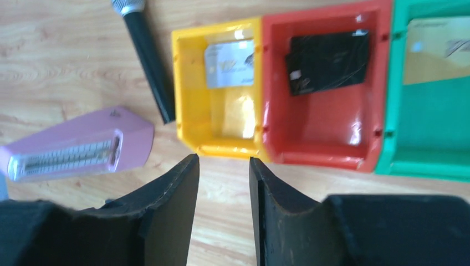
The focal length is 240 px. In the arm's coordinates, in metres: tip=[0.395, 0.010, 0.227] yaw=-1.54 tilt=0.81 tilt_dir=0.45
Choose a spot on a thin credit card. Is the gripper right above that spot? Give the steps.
Thin credit card: at (229, 58)
Spot straight below the gripper: (277, 128)
Gap right in the image ≈ -0.082 m
Gap up in the image ≈ 0.092 m
Image right, in the arm's axes = (cos(yaw), sin(yaw)) = (cos(-1.54), sin(-1.54)) = (0.031, -1.000)
Image up, in the arm's axes = (-sin(yaw), cos(yaw)) = (1.000, 0.031)
Move = gap right × image right + gap up × image up = -0.082 × (0.031, -1.000) + 0.092 × (1.000, 0.031) = (0.089, 0.085) m
New position = tip + move = (0.395, 0.010) + (0.089, 0.085) = (0.484, 0.095) m
Length of the move = √(0.089² + 0.085²) = 0.123 m
Lined up (within 0.02 m)? 0.123 ≥ 0.02, so no
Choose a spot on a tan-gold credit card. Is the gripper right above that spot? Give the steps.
Tan-gold credit card: at (438, 41)
Spot straight below the gripper: (277, 128)
Gap right in the image ≈ 0.155 m
Gap up in the image ≈ 0.092 m
Image right, in the arm's axes = (cos(yaw), sin(yaw)) = (cos(-1.54), sin(-1.54)) = (0.031, -1.000)
Image up, in the arm's axes = (-sin(yaw), cos(yaw)) = (1.000, 0.031)
Move = gap right × image right + gap up × image up = 0.155 × (0.031, -1.000) + 0.092 × (1.000, 0.031) = (0.097, -0.152) m
New position = tip + move = (0.395, 0.010) + (0.097, -0.152) = (0.492, -0.142) m
Length of the move = √(0.097² + (-0.152)²) = 0.180 m
Lined up (within 0.02 m)? 0.180 ≥ 0.02, so no
